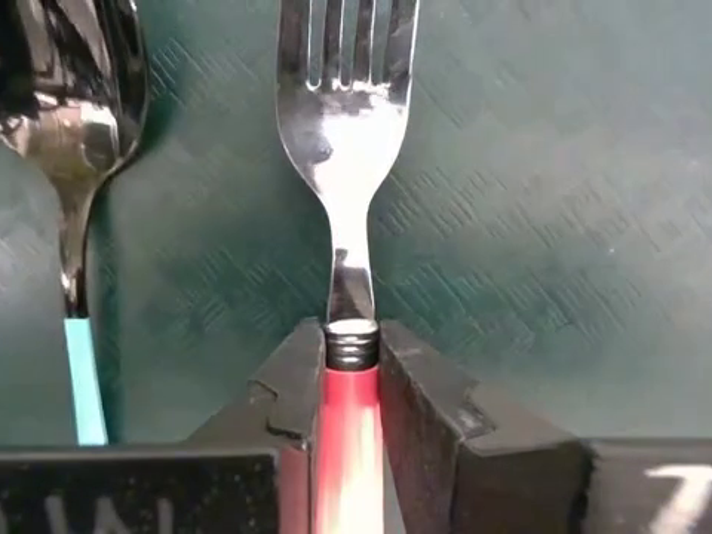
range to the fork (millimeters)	97
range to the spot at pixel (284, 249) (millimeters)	110
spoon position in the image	(66, 134)
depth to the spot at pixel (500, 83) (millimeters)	103
